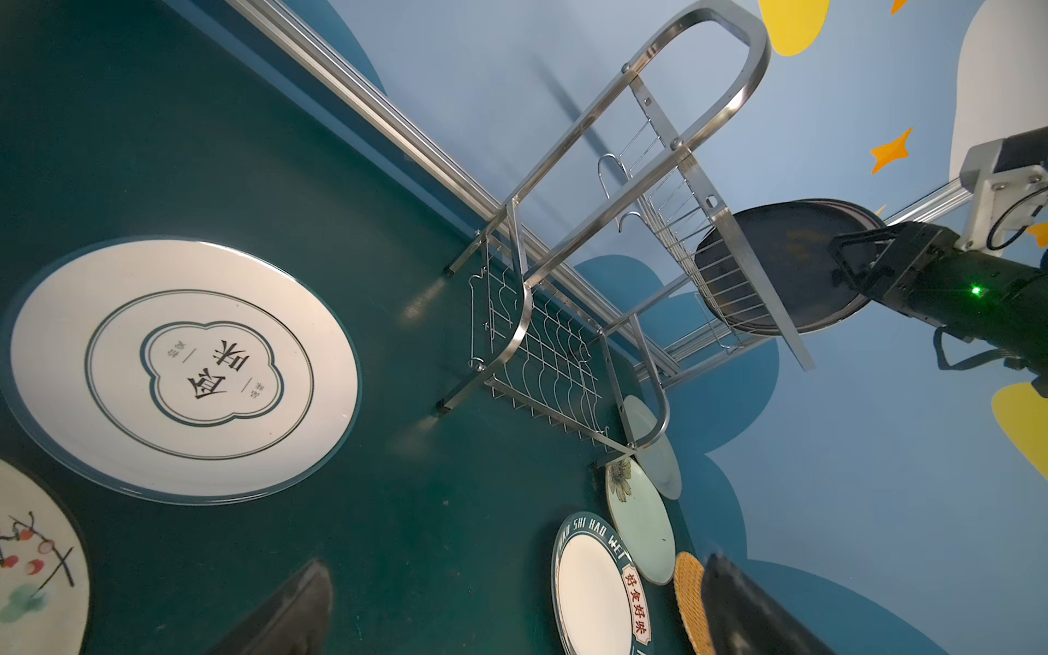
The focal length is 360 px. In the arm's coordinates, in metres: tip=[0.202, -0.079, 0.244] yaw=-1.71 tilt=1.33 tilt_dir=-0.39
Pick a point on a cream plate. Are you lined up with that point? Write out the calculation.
Cream plate: pixel (183, 376)
Spot straight below the gripper: (234, 652)
Error right in the image ≈ -0.099 m
Error up in the image ≈ 0.136 m
Image right, in the arm's axes = (cos(yaw), sin(yaw)) = (cos(-1.71), sin(-1.71)) = (-0.139, -0.990)
Image up, in the arm's axes = (-sin(yaw), cos(yaw)) = (0.990, -0.139)
Move = error right × image right + error up × image up = -0.099 × (-0.139, -0.990) + 0.136 × (0.990, -0.139) = (0.148, 0.079) m
Goal = tip + move = (0.202, -0.079) + (0.148, 0.079) = (0.350, 0.000) m
Length of the move = √(0.148² + 0.079²) = 0.168 m
Lined up (within 0.02 m)? 0.168 ≥ 0.02, so no
